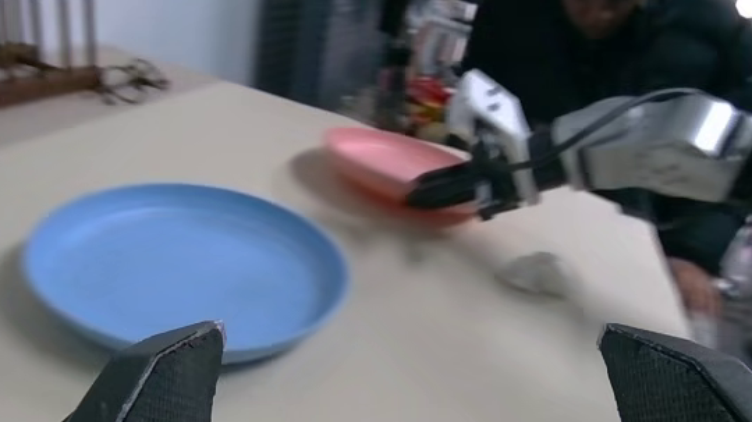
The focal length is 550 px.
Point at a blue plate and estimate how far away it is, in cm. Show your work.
Pixel: (132, 263)
Endpoints: (25, 249), (345, 290)
Size in the image = √((345 - 25)² + (290 - 249)²) = 323 px
True size ≈ 18.6 cm
Distance = focal length · true size / size in the image = 550 · 18.6 / 323 = 31.7 cm
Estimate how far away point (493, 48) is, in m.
0.90
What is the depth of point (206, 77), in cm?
77.7
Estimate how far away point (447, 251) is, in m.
0.47
